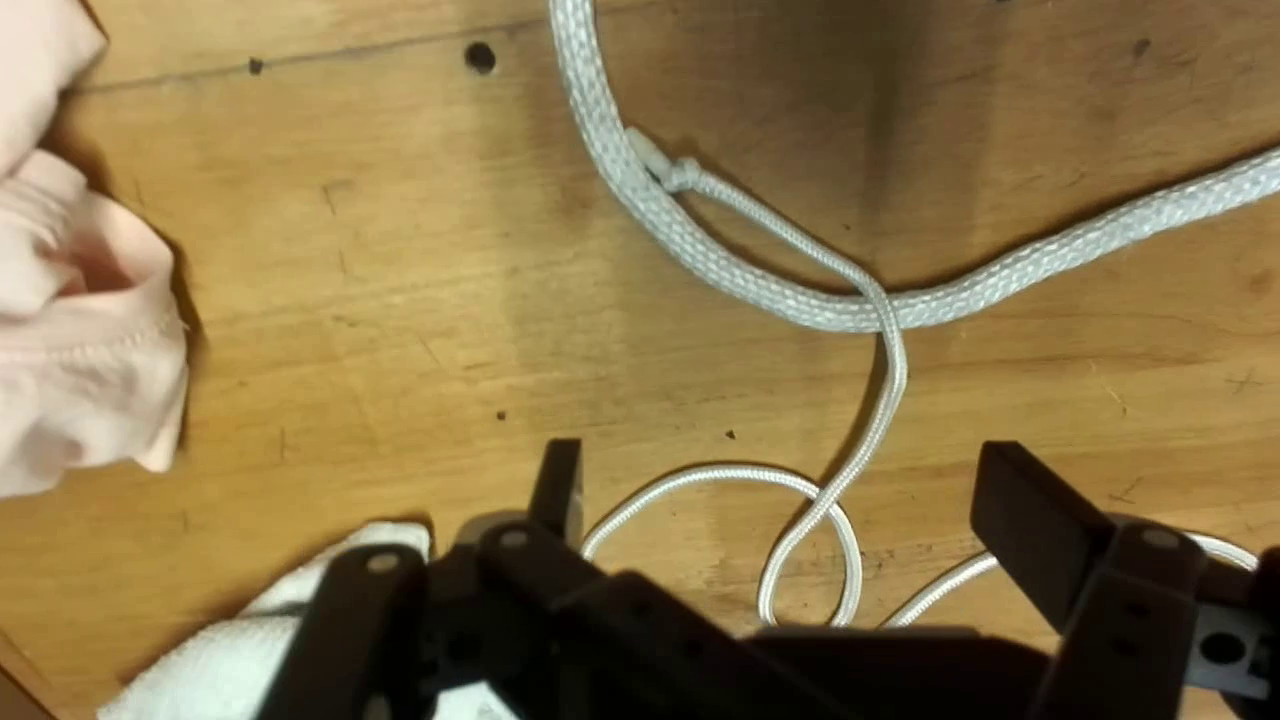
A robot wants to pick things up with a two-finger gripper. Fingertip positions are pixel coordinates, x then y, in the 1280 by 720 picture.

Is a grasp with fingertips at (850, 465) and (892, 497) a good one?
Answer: No

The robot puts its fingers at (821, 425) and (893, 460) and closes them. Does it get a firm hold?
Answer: No

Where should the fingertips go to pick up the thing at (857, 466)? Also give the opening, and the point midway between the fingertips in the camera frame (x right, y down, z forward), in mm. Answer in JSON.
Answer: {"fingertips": [[788, 486], [843, 511]], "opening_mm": 29, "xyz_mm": [74, 58, 314]}

